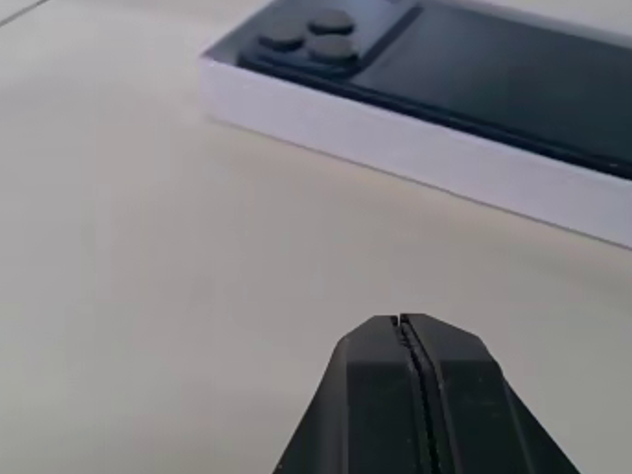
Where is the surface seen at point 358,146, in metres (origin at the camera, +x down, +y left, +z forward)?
(-0.027, -0.013, 0.223)

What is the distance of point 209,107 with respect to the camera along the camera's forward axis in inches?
9.51

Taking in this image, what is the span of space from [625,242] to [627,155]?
2.3 centimetres

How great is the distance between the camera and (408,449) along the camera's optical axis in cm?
6.5

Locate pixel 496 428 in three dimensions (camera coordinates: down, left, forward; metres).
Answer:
(0.018, -0.017, 0.068)

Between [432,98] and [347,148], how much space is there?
30 mm

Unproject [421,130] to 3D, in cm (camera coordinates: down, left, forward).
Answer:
(-3.0, -3.0, 20.9)

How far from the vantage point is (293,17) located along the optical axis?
247 millimetres

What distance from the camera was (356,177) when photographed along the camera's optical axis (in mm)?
223

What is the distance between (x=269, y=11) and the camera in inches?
9.95

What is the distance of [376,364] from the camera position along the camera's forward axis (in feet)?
0.25

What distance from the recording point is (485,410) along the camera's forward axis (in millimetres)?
69

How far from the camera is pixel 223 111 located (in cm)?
23.8

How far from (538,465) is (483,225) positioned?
0.479 feet

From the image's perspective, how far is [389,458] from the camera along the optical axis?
2.51 inches
